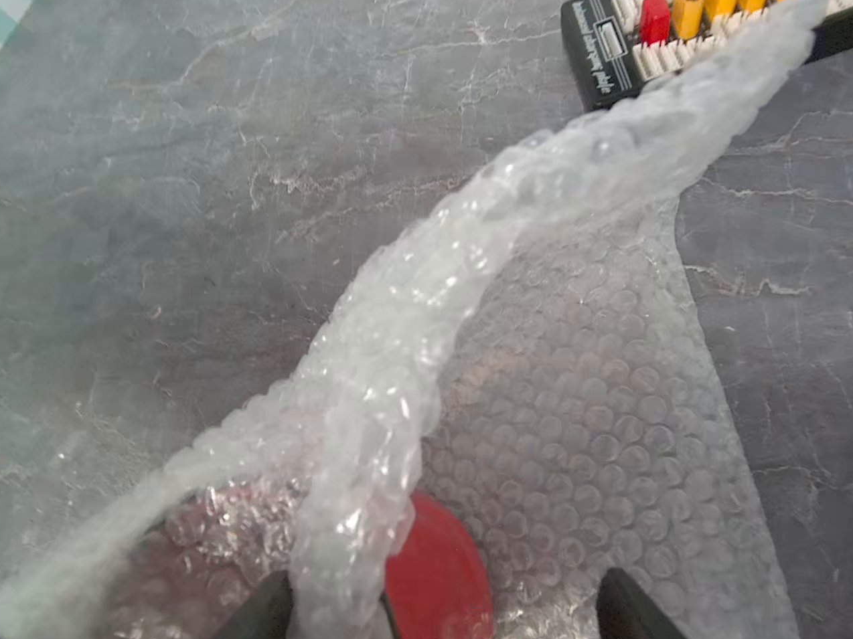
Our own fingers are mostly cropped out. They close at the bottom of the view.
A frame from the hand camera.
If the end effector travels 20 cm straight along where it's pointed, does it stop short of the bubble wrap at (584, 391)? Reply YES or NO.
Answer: NO
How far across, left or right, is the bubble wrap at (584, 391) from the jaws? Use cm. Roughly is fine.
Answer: Approximately 5 cm right.
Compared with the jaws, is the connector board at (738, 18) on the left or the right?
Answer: For the connector board at (738, 18), it's right.
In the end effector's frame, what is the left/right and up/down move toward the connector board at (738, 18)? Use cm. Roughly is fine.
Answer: The gripper should go 13 cm right and 12 cm up.
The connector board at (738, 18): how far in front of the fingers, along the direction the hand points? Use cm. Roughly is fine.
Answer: Roughly 18 cm ahead of the tips.
